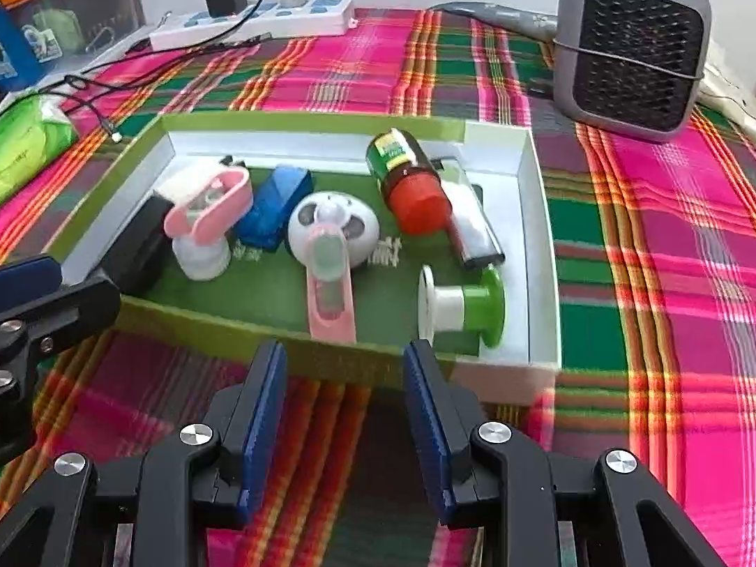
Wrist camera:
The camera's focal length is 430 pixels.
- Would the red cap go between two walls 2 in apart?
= yes
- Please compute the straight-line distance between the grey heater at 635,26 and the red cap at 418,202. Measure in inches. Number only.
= 8
